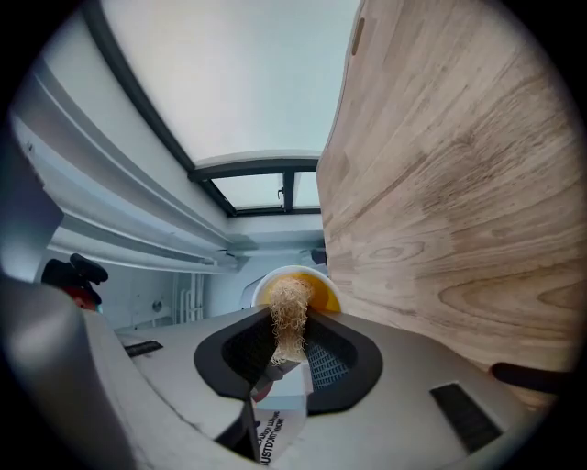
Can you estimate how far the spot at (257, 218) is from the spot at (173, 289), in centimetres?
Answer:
225.4 centimetres
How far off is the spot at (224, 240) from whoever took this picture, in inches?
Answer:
83.5 inches
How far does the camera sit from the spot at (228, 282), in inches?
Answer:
97.2 inches
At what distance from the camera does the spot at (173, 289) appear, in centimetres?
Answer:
208.3 centimetres
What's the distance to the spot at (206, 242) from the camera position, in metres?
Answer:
1.651 metres
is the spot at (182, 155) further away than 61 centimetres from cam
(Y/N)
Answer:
Y
